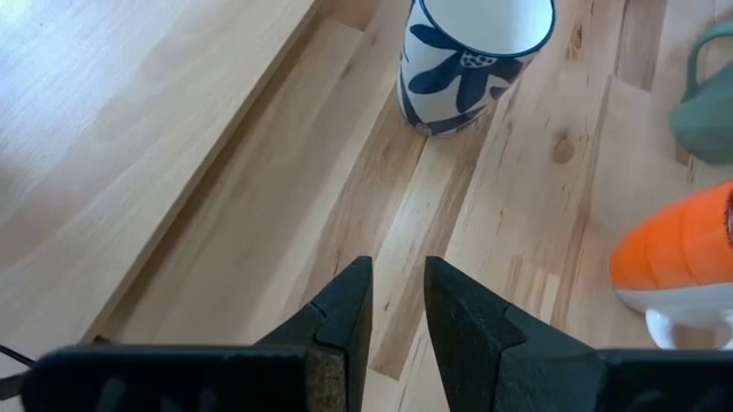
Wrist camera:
<question>Which way could the leaf-patterned mug at (474, 39) slide in the image and risk hitting the orange mug at (672, 258), right or left?</question>
<answer>Right.</answer>
<question>If this photo were mirrored horizontally, on which side of the gripper would the handle at (711, 34) appear, right or left?</question>
<answer>Left.</answer>
<question>Where would you grab the orange mug at (672, 258), its left or right side, to pull it in toward the middle of the image?</question>
<answer>Left.</answer>
<question>Taking image rows numbered from the top, is the row of the orange mug at (672, 258) minus the row of the leaf-patterned mug at (474, 39) positive or negative?</question>
<answer>Positive.</answer>
<question>With the camera looking straight north, which compass direction, east or west, leads from the handle at (711, 34) toward the leaf-patterned mug at (474, 39)?</question>
<answer>West.</answer>
<question>If someone viewed this photo upside down, would the leaf-patterned mug at (474, 39) look lower than the orange mug at (672, 258) to them?</question>
<answer>Yes.</answer>
